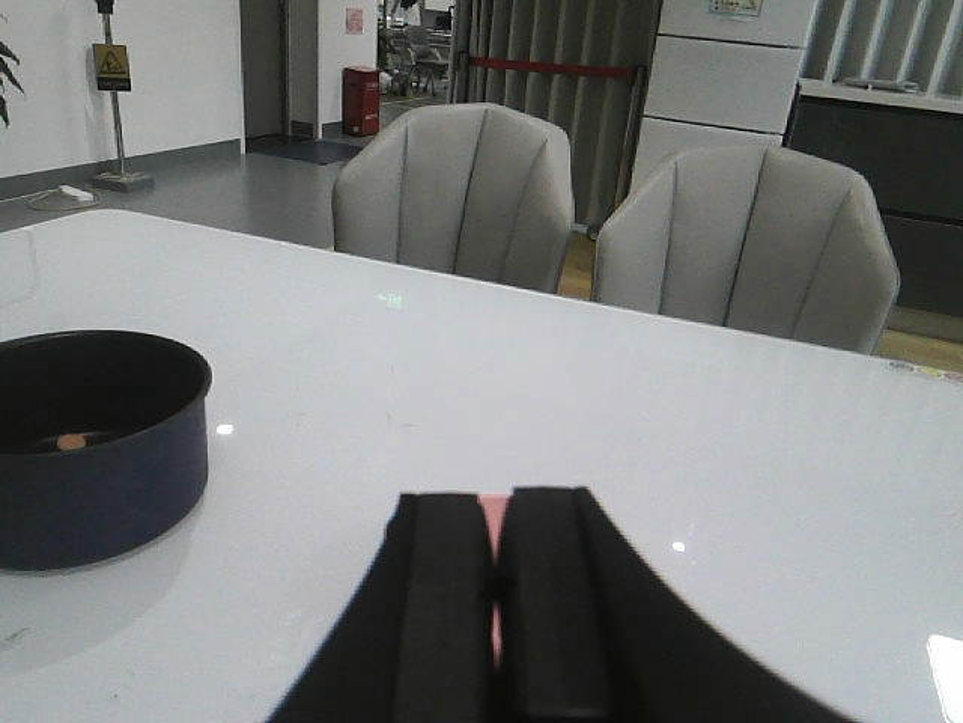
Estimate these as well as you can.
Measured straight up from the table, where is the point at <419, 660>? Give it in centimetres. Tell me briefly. It's 25.8 cm up.
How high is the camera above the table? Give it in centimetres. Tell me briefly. The camera is at 32.1 cm.
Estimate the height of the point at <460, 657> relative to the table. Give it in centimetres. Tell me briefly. Its height is 25.8 cm.
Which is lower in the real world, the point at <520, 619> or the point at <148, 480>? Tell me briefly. It's the point at <148, 480>.
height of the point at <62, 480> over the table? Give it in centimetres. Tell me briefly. Its height is 6.9 cm.
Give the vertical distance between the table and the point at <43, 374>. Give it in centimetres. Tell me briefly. Its height is 6.2 cm.
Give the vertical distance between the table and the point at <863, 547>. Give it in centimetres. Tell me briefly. Its height is 0.0 cm.
